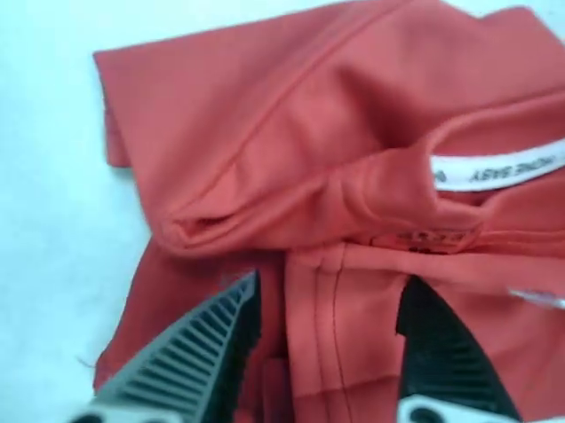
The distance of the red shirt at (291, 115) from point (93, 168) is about 8cm.
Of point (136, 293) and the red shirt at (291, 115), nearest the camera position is the red shirt at (291, 115).
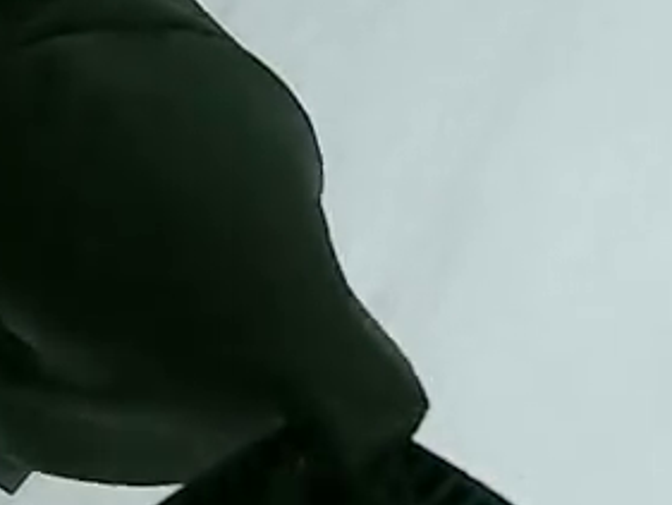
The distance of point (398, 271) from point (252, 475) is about 21cm.
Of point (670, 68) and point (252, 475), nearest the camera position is point (252, 475).
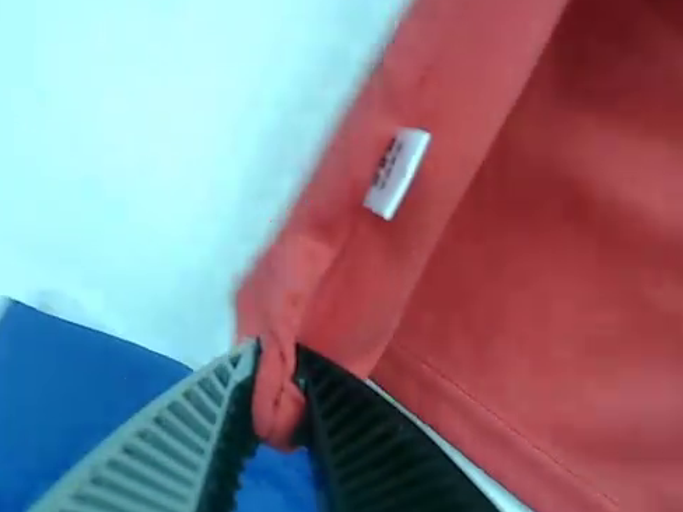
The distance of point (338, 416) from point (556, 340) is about 11cm.
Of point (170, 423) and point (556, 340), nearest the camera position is point (170, 423).
